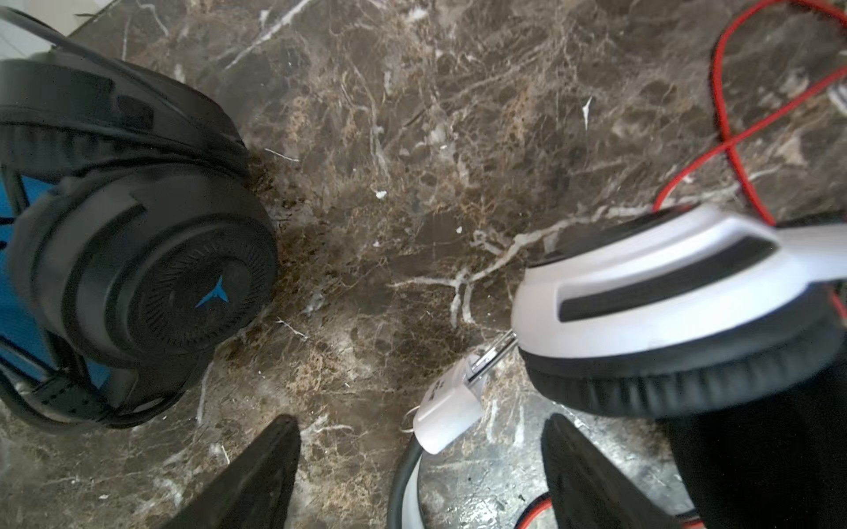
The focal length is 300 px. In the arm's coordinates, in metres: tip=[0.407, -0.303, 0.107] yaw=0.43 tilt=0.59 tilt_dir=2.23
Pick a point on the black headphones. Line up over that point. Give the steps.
Black headphones: at (142, 250)
Spot straight below the gripper: (430, 394)
Error right in the picture: about -0.111 m
Error up in the picture: about 0.058 m
Picture right, in the arm's axes = (cos(yaw), sin(yaw)) = (cos(0.43), sin(0.43)) = (0.909, 0.417)
Picture up, in the arm's axes = (-sin(yaw), cos(yaw)) = (-0.417, 0.909)
Move = error right * picture right + error up * picture up = -0.111 * (0.909, 0.417) + 0.058 * (-0.417, 0.909) = (-0.125, 0.006) m
Target = tip + move = (0.407, -0.303) + (-0.125, 0.006) = (0.282, -0.297) m
Length of the move = sqrt((-0.125)^2 + 0.006^2) = 0.125 m
Lined up before the move (within 0.02 m)? 0.125 >= 0.02, so no
